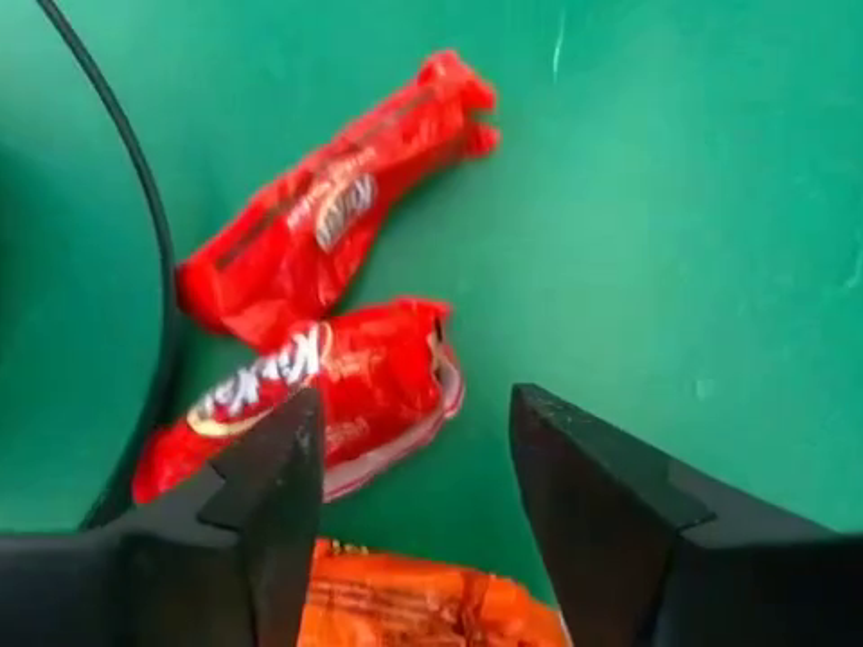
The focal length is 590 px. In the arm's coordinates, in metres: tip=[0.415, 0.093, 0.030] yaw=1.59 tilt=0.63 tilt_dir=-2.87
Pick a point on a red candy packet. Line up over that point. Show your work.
Red candy packet: at (265, 277)
Spot straight below the gripper: (419, 425)
Error right in the image ≈ -0.032 m
Error up in the image ≈ 0.033 m
Image right, in the arm's axes = (cos(yaw), sin(yaw)) = (cos(1.59), sin(1.59)) = (-0.019, 1.000)
Image up, in the arm's axes = (-sin(yaw), cos(yaw)) = (-1.000, -0.019)
Move = error right × image right + error up × image up = -0.032 × (-0.019, 1.000) + 0.033 × (-1.000, -0.019) = (-0.032, -0.033) m
Target = tip + move = (0.415, 0.093) + (-0.032, -0.033) = (0.383, 0.060) m
Distance to move = √((-0.032)² + (-0.033)²) = 0.046 m
Lined up before moving (within 0.02 m)? 0.046 ≥ 0.02, so no
